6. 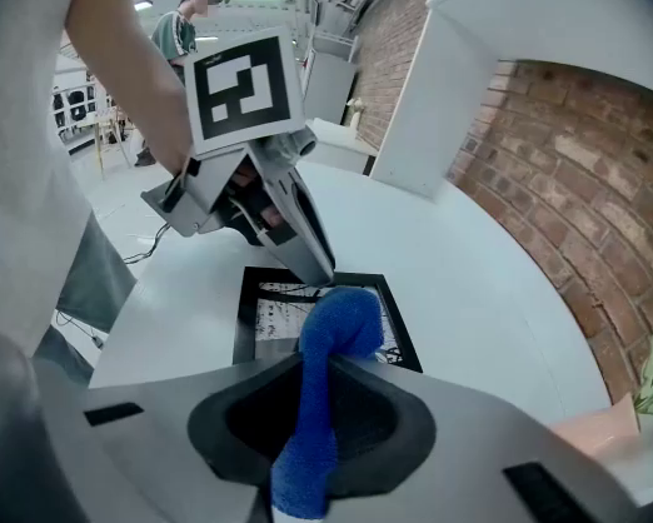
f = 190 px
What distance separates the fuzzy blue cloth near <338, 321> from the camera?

That's 113 millimetres.

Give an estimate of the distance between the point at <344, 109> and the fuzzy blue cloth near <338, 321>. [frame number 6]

The distance is about 2658 millimetres.

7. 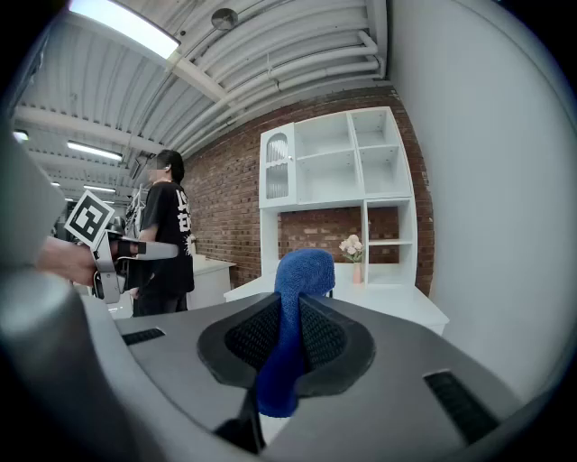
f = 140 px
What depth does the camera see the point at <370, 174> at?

887 millimetres from the camera.

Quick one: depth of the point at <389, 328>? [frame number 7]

That's 50 millimetres.

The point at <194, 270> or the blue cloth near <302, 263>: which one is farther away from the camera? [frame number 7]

the point at <194, 270>

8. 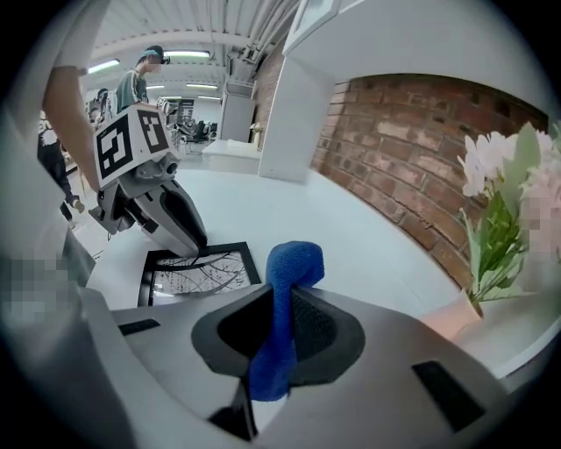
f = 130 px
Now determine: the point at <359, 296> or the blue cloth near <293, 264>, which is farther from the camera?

The point at <359, 296> is deeper.

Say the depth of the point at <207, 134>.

3419 millimetres, roughly.

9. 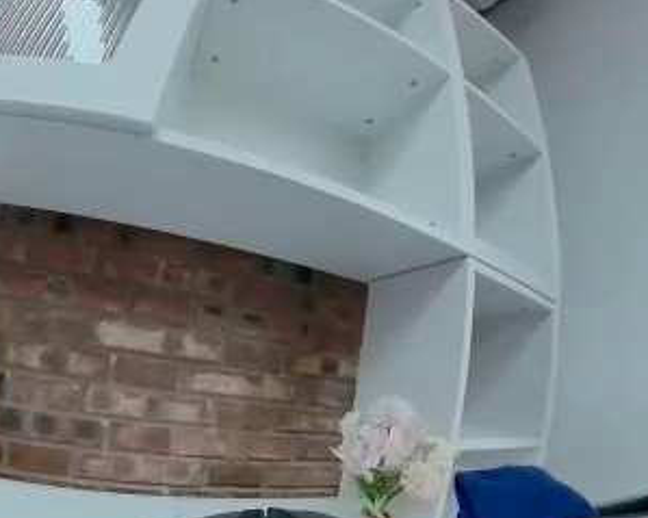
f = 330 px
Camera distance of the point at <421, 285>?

The depth is 515 millimetres.

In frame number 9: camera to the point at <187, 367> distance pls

Roughly 508 millimetres.

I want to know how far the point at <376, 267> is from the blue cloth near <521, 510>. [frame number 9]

Just about 420 millimetres.

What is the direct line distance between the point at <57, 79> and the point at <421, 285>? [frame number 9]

My estimate is 516 millimetres.

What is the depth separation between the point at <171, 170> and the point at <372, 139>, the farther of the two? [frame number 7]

By about 187 millimetres.

